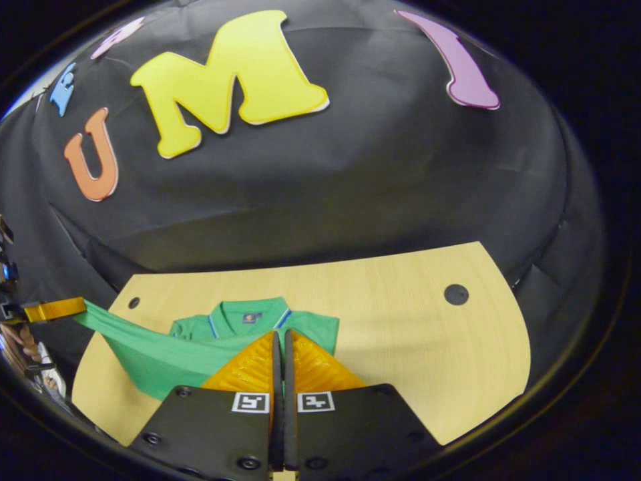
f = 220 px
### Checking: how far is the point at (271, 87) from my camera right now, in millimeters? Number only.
261

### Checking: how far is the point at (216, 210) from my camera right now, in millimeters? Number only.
402

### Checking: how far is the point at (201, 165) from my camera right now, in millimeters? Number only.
341

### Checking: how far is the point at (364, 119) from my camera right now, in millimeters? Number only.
296

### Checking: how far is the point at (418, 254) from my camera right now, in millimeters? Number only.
455

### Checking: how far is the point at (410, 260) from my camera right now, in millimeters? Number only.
445

